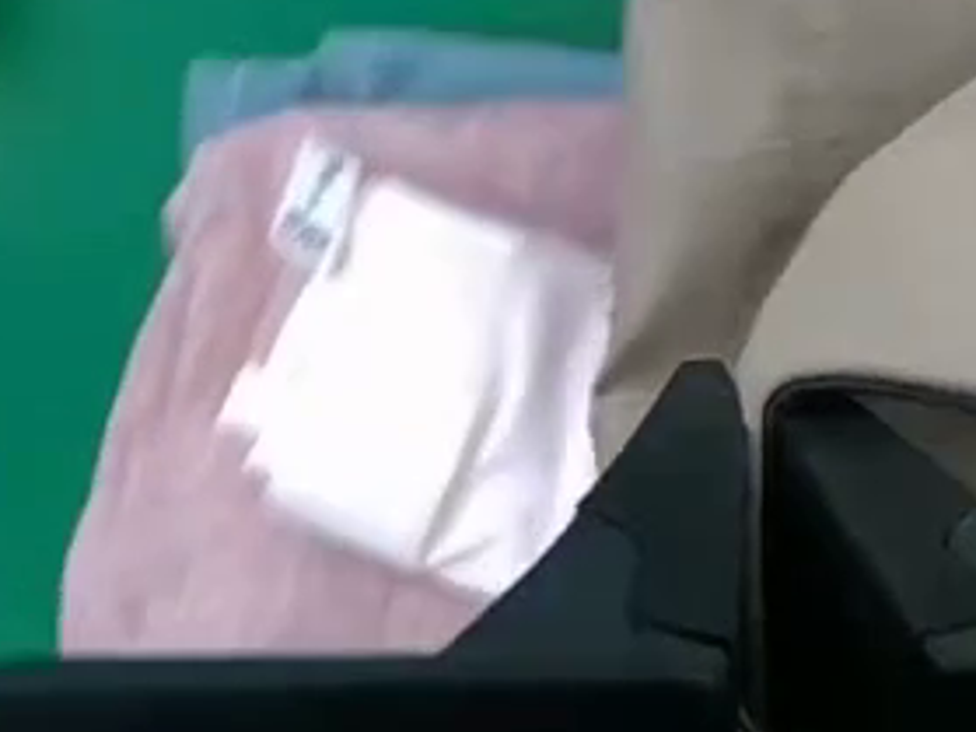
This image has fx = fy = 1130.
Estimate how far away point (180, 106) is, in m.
0.48
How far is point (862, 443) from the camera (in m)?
0.09
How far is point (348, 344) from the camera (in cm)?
38.9
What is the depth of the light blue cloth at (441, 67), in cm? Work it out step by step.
True size ≈ 16.8 cm
Edges: (185, 101), (581, 49)
Size in pixels = √((581 - 185)² + (101 - 49)²) = 399 px
Depth = focal length × true size / size in pixels = 1130 × 16.8 / 399 = 47.6 cm
